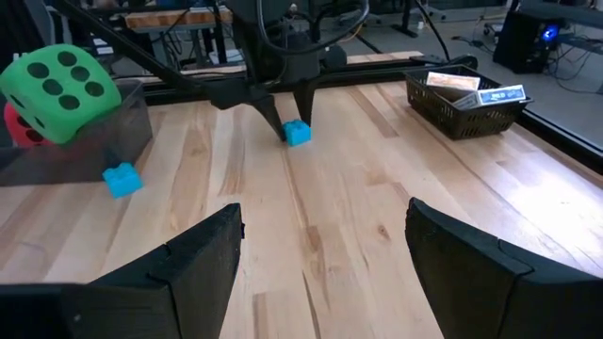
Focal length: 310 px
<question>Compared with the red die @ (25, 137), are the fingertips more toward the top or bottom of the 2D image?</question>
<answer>Bottom.</answer>
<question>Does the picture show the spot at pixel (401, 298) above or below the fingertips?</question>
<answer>Below.</answer>
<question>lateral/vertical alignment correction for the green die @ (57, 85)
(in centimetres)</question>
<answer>Left: 25.5 centimetres; up: 2.5 centimetres.</answer>
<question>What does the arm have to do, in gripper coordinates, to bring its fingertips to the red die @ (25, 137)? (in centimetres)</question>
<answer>Left: 34.8 centimetres; down: 4.1 centimetres; forward: 26.5 centimetres.</answer>
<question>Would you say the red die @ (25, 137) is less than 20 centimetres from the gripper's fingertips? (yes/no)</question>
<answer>No.</answer>
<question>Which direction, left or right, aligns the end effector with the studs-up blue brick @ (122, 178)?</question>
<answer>Left.</answer>
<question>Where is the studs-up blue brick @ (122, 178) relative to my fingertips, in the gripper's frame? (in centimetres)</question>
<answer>Left: 21.3 centimetres; down: 7.9 centimetres; forward: 22.4 centimetres.</answer>
